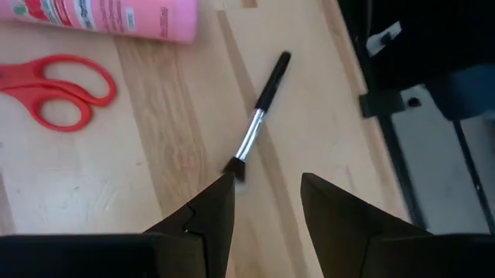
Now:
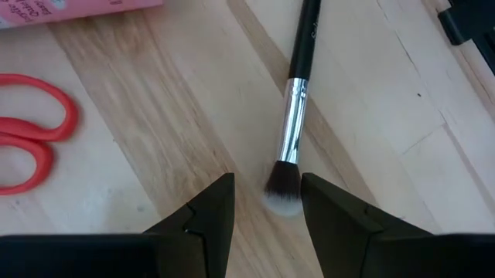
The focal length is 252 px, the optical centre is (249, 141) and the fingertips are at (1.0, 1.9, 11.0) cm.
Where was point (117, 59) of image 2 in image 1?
[150, 68]
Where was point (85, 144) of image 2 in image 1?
[115, 113]
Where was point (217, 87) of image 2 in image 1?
[208, 101]
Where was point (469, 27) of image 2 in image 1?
[376, 109]
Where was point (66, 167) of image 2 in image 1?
[98, 124]
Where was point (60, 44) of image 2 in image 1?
[117, 49]
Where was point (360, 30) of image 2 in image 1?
[308, 92]
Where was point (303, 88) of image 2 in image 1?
[262, 116]
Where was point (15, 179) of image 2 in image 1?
[63, 122]
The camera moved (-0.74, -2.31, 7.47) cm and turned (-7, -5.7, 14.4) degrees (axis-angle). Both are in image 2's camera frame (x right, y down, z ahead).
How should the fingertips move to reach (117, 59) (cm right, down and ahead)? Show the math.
Same point in image 1: (150, 68)
Lens distortion: small
Corrected for the turn = (150, 68) rotated by (7, 5.7, -14.4) degrees = (156, 61)
Parallax in x = 156 - 117 = 39 px
Pixels from centre = 156 - 249 = -93 px
Depth = (focal length * move right - pixels from centre * move ahead) / parallax = (252 * (-0.74) - (-93) * 7.47) / 39 = (-186.48 - (-694.71)) / 39 = 508.23 / 39 = 13.0 cm
Right of the camera = (x - centre x) * depth / focal length = (117 - 249) * 13.0 / 252 = -6.8 cm
Down from the camera = (y - centre y) * depth / focal length = (59 - 141) * 13.0 / 252 = -4.2 cm
From the fingertips = (right, down, depth) - fingertips = (-6.8, -4.2, 13.0) - (1.0, 1.9, 11.0) = (-7.8, -6.1, 2.0) cm
Between the fingers? no
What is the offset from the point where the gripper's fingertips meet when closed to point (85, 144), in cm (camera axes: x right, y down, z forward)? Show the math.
Same point in image 1: (115, 113)
Lens distortion: small
Corrected for the turn = (115, 113) rotated by (7, 5.7, -14.4) degrees = (138, 114)
Parallax in x = 138 - 85 = 53 px
Pixels from centre = 138 - 249 = -111 px
Depth = (focal length * move right - pixels from centre * move ahead) / parallax = (252 * (-0.74) - (-111) * 7.47) / 53 = (-186.48 - (-829.17)) / 53 = 642.69 / 53 = 12.1 cm
Right of the camera = (x - centre x) * depth / focal length = (85 - 249) * 12.1 / 252 = -7.9 cm
Down from the camera = (y - centre y) * depth / focal length = (144 - 141) * 12.1 / 252 = 0.1 cm
From the fingertips = (right, down, depth) - fingertips = (-7.9, 0.1, 12.1) - (1.0, 1.9, 11.0) = (-8.9, -1.8, 1.1) cm
Between the fingers? no
